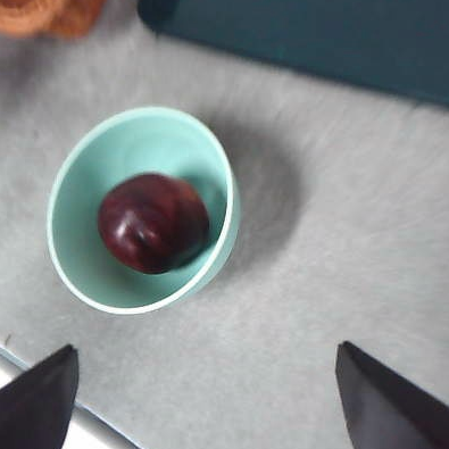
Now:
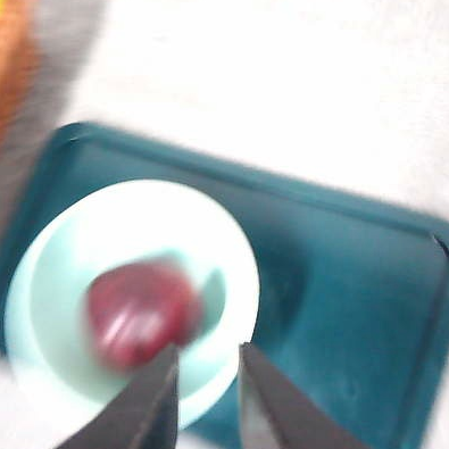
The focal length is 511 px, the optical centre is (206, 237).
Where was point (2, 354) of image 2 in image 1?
[166, 25]
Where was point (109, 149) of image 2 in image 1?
out of view
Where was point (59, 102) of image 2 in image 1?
out of view
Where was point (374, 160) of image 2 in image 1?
out of view
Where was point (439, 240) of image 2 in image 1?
out of view
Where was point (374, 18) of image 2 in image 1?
out of view
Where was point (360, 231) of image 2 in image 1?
out of view
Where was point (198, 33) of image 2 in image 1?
out of view
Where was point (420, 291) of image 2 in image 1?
out of view
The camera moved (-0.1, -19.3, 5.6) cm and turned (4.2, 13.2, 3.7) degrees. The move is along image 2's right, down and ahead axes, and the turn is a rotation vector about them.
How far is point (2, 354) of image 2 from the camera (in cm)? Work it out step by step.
Same point in image 1: (166, 25)
Lens distortion: small
With the camera's turn undone = (166, 25) rotated by (-4.2, -13.2, -3.7) degrees = (33, 66)
Shift in y = 66 - 354 = -288 px
Pixels from centre = 66 - 237 = -171 px
Depth = (focal length · move down - pixels from centre · move ahead) / shift = (511 · (-19.3) - (-171) · 5.6) / (-288) = (-9862.3 - (-957.6)) / (-288) = -8904.7 / (-288) = 30.9 cm
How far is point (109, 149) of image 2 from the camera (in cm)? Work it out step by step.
Same point in image 1: out of view, so can't triangulate
Depth ≈ 33.2 cm
